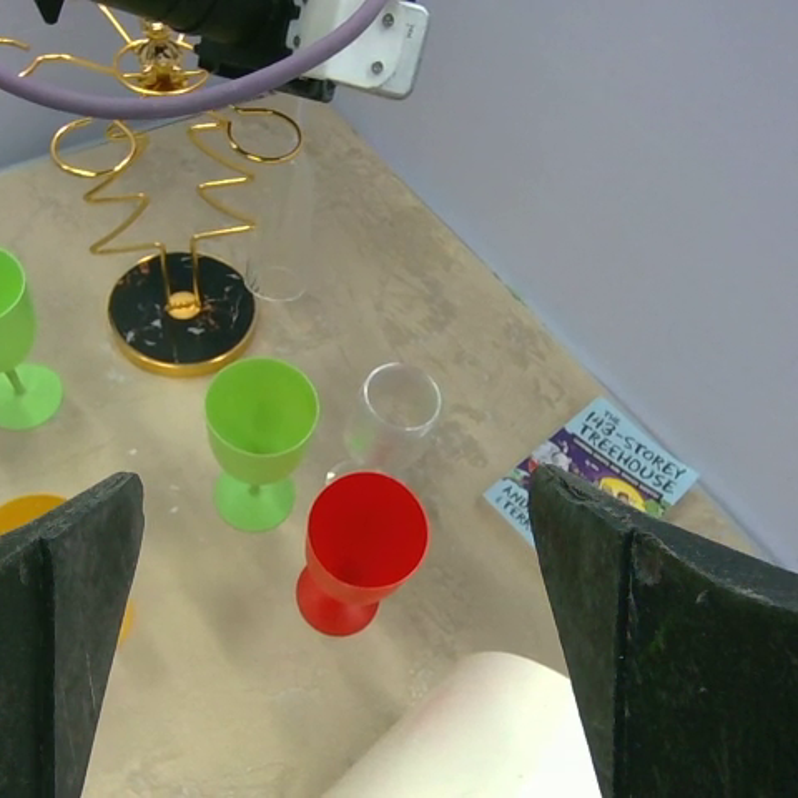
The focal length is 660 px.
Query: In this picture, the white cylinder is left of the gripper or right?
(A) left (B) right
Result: B
